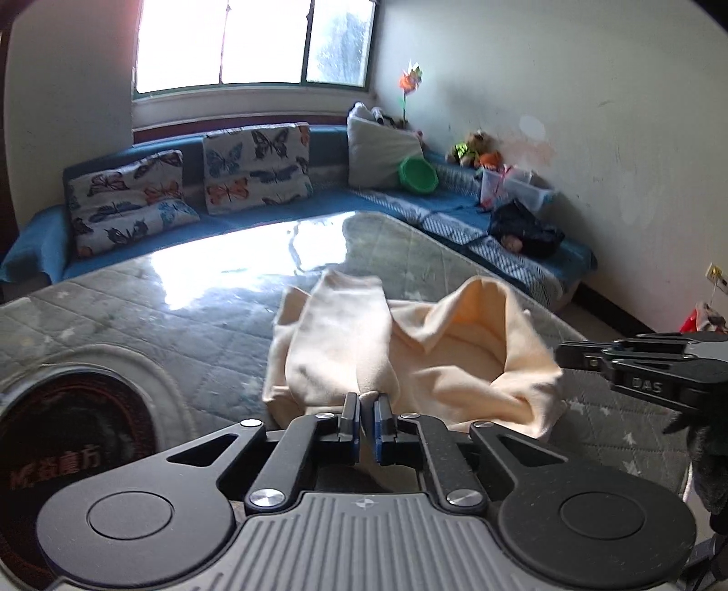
> The surface at [596, 173] closer than the surface at [472, 41]?
a. Yes
b. No
a
> How much distance separates the camera from the surface at [617, 425]?
a. 0.1 m
b. 0.3 m
b
> depth of the surface at [236, 105]
a. 1.1 m
b. 3.5 m
c. 2.0 m
c
